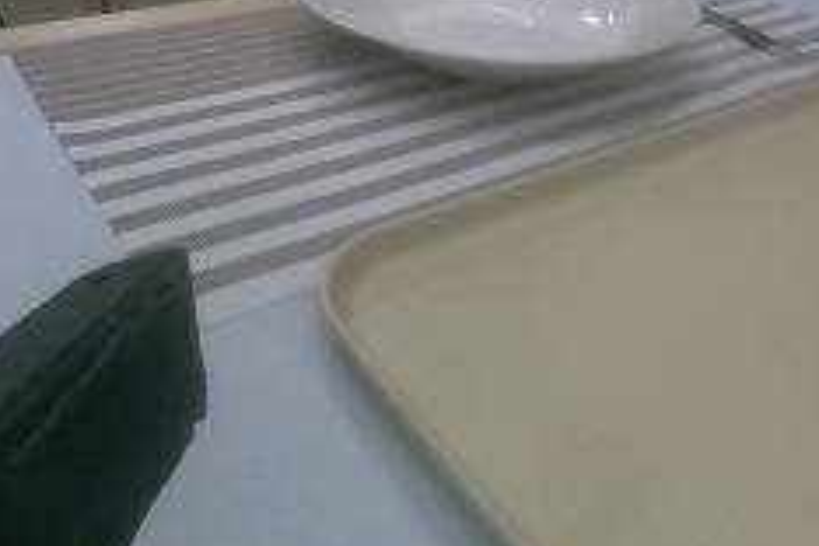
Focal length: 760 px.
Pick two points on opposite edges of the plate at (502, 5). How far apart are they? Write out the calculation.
Real size ~ 20.0 cm
Opposite edges: (309, 3), (694, 3)
Apparent size = 694 - 309 = 385 px
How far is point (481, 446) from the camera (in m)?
0.191
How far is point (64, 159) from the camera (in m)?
0.293
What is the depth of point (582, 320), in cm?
23.3
